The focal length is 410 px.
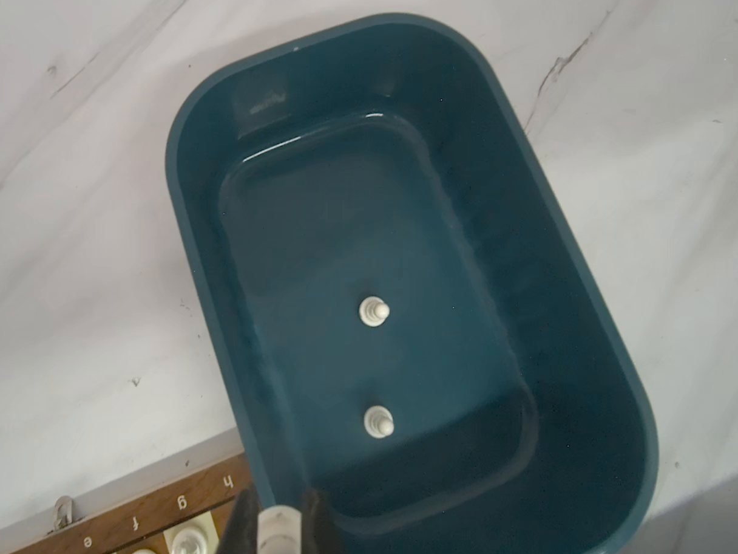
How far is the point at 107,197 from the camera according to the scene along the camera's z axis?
0.229 m

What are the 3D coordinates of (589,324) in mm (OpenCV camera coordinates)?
(98, 21, 216)

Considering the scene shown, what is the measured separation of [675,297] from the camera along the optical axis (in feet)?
0.946

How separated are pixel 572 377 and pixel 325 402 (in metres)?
0.130

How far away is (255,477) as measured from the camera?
15.9 centimetres

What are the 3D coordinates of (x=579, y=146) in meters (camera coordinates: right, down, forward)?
(0.128, -0.078, 0.297)

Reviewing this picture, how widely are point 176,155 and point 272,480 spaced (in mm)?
142

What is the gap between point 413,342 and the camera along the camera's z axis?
0.247m

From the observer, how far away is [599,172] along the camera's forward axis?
296 millimetres

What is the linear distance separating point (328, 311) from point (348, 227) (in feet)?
0.162

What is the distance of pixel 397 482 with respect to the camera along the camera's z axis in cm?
23.0

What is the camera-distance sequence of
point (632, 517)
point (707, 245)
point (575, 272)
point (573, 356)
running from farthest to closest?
point (707, 245), point (573, 356), point (575, 272), point (632, 517)

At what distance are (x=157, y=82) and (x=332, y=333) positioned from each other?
0.628ft

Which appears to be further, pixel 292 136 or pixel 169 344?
pixel 292 136

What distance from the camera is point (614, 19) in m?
0.321

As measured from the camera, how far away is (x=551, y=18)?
312mm

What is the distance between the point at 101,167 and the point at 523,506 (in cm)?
29.1

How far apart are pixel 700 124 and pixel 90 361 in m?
0.406

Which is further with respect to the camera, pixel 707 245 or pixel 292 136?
pixel 707 245

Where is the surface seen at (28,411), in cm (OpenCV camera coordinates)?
(-19.4, 7.2, 19.7)

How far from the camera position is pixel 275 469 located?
0.177 meters

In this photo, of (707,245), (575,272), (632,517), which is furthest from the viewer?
(707,245)

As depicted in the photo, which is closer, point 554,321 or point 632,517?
point 632,517
